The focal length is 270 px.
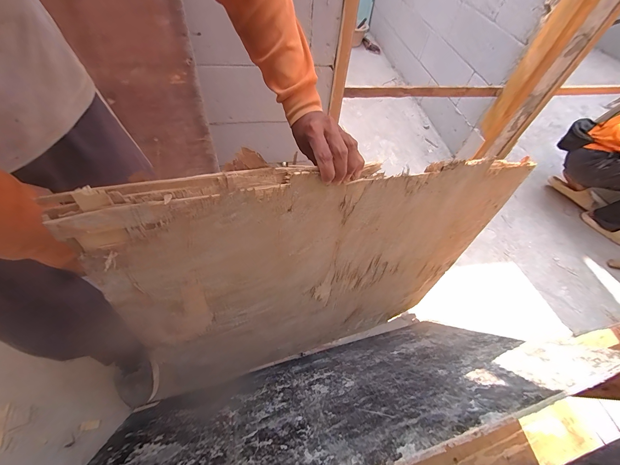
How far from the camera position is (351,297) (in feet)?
2.403

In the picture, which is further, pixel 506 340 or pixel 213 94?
pixel 213 94

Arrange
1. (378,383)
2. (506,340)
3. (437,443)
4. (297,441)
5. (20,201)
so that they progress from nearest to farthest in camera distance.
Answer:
1. (20,201)
2. (437,443)
3. (297,441)
4. (378,383)
5. (506,340)

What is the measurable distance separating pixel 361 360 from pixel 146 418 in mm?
571

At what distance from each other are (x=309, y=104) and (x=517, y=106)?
1.269 m

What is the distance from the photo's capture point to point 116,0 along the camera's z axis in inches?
24.35

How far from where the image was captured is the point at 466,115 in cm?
149.9

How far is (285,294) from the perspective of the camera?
1.926 ft

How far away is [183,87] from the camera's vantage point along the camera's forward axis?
28.99 inches

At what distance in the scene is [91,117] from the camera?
0.455 metres

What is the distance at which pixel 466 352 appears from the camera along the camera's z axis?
2.210 ft

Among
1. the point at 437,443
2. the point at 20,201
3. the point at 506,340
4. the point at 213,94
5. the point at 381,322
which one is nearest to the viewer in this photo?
the point at 20,201

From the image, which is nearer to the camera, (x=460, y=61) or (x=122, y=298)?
(x=122, y=298)

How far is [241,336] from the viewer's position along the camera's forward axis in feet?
2.170

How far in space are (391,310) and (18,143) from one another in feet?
3.205

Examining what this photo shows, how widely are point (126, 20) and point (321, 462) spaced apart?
3.276 ft

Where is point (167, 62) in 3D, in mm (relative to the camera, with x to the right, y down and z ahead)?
(-374, -447, 701)

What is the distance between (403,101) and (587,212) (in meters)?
1.276

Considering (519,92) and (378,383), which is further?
(519,92)

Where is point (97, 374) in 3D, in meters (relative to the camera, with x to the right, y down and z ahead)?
(-0.658, 0.441, 0.824)

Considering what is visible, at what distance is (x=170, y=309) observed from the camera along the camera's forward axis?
470mm

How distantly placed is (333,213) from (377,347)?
588 mm

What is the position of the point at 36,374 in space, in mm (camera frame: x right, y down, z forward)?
(-875, 455, 853)
